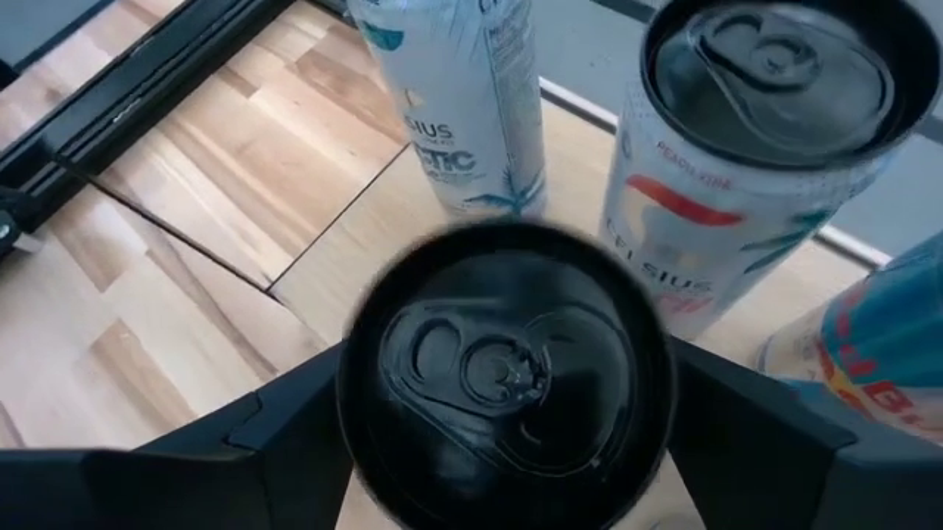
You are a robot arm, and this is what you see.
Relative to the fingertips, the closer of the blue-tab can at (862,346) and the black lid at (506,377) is the black lid.
